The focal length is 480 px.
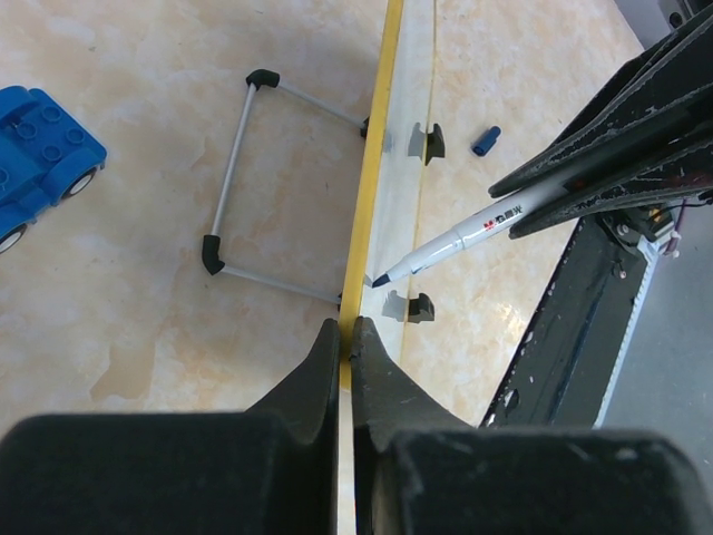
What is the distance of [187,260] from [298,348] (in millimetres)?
94

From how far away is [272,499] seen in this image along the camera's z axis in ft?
0.11

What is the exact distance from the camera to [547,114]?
54.7 centimetres

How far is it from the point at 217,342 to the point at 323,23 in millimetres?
274

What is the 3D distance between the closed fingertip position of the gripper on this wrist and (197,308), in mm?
181

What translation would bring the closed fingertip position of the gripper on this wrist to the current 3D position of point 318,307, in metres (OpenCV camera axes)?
(-0.025, 0.009, 0.197)

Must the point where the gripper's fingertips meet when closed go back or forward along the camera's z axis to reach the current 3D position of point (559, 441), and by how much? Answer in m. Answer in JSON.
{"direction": "back", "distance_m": 0.116}

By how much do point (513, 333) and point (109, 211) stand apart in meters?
0.35

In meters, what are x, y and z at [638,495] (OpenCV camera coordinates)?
(0.018, 0.015, 0.031)

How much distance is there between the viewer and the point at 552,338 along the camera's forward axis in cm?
47.5

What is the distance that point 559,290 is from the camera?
496mm

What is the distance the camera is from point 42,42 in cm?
28.2

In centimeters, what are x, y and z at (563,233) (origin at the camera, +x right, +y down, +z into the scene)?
(22.2, -3.7, 52.1)

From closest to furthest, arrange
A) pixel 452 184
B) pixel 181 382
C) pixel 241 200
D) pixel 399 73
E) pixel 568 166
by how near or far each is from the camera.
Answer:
1. pixel 568 166
2. pixel 399 73
3. pixel 181 382
4. pixel 241 200
5. pixel 452 184

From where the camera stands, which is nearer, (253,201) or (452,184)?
(253,201)

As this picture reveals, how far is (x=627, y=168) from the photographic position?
0.15 m

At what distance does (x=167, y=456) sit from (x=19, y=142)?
284mm

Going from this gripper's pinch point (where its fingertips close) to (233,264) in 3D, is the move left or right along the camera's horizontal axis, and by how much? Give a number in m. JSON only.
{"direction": "left", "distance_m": 0.079}

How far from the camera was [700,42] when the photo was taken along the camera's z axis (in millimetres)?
129

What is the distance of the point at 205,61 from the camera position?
1.099ft

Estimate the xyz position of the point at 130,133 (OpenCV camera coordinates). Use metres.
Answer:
(-0.142, -0.084, 0.299)

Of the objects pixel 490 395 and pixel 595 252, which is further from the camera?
pixel 595 252

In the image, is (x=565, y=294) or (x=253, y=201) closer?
(x=253, y=201)

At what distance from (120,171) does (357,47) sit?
9.01 inches

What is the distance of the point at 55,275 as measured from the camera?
0.863ft

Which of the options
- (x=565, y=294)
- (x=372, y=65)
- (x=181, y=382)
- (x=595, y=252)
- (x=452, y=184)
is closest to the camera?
(x=181, y=382)

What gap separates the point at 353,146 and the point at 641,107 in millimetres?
265
